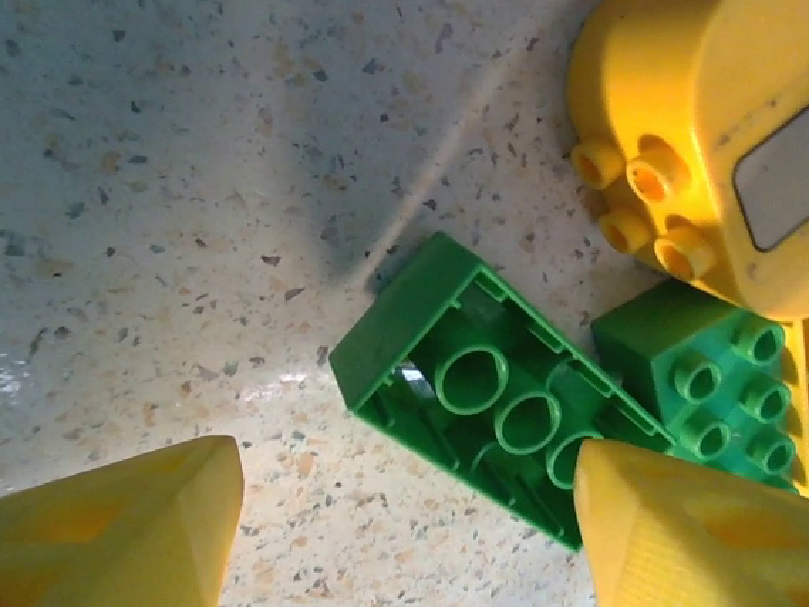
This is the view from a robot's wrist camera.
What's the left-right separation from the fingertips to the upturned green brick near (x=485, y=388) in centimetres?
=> 1.3cm right
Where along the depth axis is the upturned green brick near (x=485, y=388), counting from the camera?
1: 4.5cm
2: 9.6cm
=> 2
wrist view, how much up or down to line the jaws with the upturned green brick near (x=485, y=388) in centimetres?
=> 1.0cm up
